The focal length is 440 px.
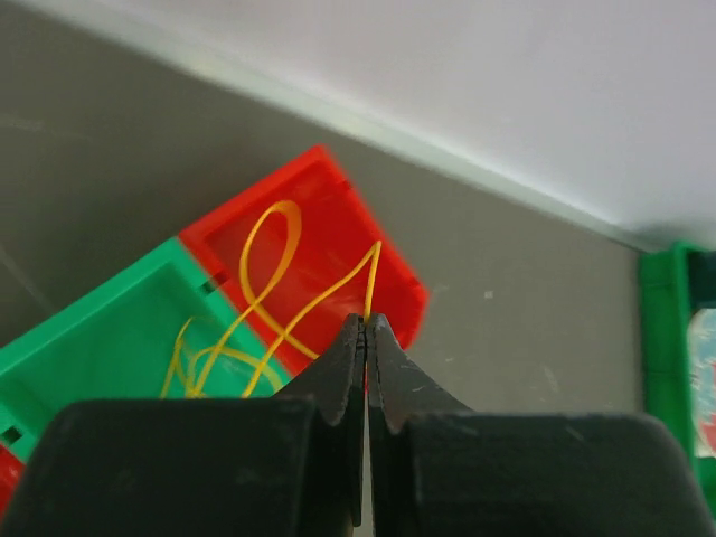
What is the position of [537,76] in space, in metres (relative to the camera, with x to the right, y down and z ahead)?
(0.145, -0.160, 0.360)

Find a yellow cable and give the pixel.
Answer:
(280, 206)

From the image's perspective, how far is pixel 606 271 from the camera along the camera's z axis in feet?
1.981

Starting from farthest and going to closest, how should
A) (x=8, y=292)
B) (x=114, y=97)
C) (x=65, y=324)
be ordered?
(x=114, y=97)
(x=8, y=292)
(x=65, y=324)

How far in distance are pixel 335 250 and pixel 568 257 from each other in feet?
1.150

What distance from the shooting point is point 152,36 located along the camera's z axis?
0.334m

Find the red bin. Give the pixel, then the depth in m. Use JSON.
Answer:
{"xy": [336, 213], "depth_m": 0.334}

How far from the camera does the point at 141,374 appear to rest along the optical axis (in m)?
0.296

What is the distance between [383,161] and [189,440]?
0.416 m

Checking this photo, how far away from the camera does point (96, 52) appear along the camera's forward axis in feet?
1.025

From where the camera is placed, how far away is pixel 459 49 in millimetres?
339

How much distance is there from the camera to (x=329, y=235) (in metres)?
0.360

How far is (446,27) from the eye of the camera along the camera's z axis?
1.049ft

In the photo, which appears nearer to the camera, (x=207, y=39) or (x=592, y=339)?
(x=207, y=39)

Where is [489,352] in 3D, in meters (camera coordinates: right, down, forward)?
(0.135, 0.090, 0.469)

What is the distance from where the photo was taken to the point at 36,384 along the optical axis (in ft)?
0.862

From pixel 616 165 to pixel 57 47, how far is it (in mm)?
529

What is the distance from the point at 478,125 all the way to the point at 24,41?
1.225ft

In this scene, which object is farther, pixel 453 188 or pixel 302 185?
pixel 453 188

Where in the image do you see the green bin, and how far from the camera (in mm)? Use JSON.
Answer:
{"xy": [101, 347], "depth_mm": 285}
